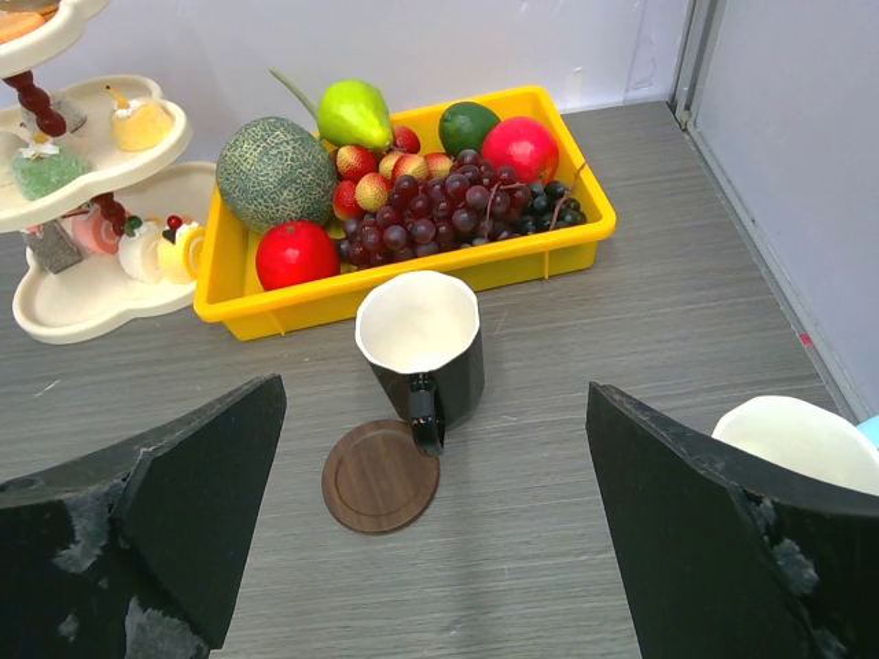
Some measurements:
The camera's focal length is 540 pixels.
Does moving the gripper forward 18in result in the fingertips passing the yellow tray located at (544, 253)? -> Yes
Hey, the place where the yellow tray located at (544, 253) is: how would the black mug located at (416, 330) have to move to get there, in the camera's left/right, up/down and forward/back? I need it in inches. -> Right by 4.2in; up by 2.6in; forward by 3.5in
